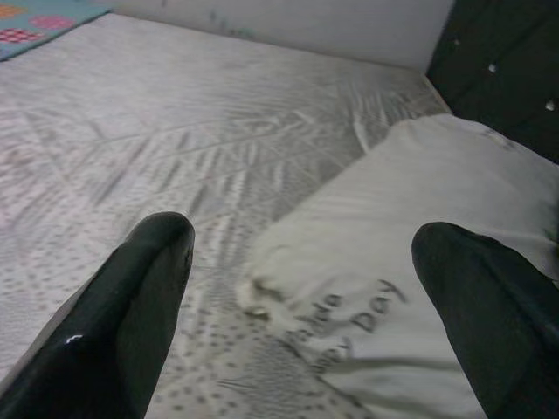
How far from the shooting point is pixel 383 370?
13.62 inches

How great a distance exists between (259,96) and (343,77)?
13.83 inches

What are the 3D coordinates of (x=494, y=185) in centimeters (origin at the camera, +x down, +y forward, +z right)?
(-3.2, 47.7, 28.7)

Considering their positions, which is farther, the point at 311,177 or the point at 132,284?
the point at 311,177

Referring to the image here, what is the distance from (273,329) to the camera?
409 mm

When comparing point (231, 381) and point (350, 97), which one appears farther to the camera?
point (350, 97)

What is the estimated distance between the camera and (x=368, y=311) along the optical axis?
359 mm

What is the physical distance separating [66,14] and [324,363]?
135.0cm

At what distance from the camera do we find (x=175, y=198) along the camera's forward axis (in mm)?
592

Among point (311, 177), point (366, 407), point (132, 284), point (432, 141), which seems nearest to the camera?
point (132, 284)

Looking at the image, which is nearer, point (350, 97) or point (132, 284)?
point (132, 284)

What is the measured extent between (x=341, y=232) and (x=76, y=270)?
339 millimetres

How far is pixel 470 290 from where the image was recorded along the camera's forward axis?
3.09 inches

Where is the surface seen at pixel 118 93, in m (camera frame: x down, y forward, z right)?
(-0.274, 0.838, -0.387)

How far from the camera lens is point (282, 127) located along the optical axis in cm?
84.6

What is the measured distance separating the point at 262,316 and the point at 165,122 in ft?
1.681

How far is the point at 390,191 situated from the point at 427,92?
854mm

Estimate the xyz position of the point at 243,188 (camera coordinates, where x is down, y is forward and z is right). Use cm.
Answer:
(-3.9, 64.5, -7.0)

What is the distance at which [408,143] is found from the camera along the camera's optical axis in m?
0.577

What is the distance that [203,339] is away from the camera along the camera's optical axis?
41.3 centimetres

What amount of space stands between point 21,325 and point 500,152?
70.2cm

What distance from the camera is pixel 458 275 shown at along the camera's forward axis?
8.3cm

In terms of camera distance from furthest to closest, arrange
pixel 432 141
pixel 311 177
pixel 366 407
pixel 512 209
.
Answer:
pixel 311 177 > pixel 432 141 > pixel 512 209 > pixel 366 407
